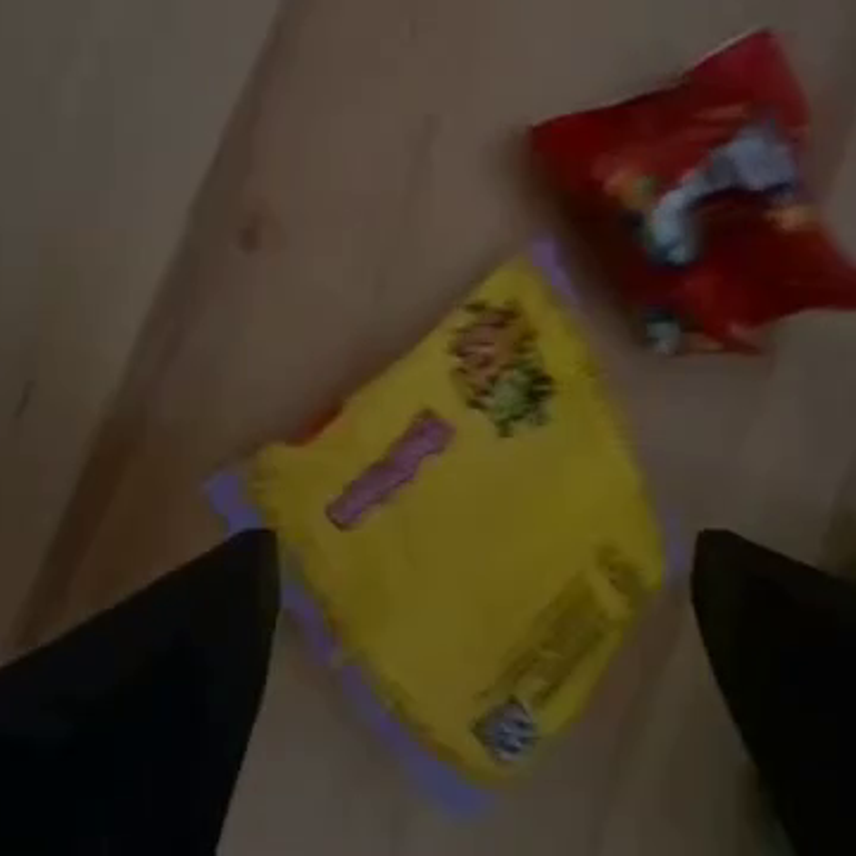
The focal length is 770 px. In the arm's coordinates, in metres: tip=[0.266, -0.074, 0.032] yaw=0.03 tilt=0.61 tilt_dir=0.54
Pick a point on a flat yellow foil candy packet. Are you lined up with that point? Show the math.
Flat yellow foil candy packet: at (462, 564)
Going straight down, the gripper lands at: (421, 544)
Error right in the picture: about 0.008 m
Error up in the picture: about -0.004 m
Picture right, in the arm's axes = (cos(yaw), sin(yaw)) = (cos(0.03), sin(0.03)) = (1.000, 0.030)
Picture up, in the arm's axes = (-sin(yaw), cos(yaw)) = (-0.030, 1.000)
Move = error right * picture right + error up * picture up = 0.008 * (1.000, 0.030) + (-0.004) * (-0.030, 1.000) = (0.008, -0.004) m
Goal = tip + move = (0.266, -0.074) + (0.008, -0.004) = (0.274, -0.078) m
Distance to move = sqrt(0.008^2 + (-0.004)^2) = 0.009 m
Lined up (within 0.02 m)? 0.009 < 0.02, so yes
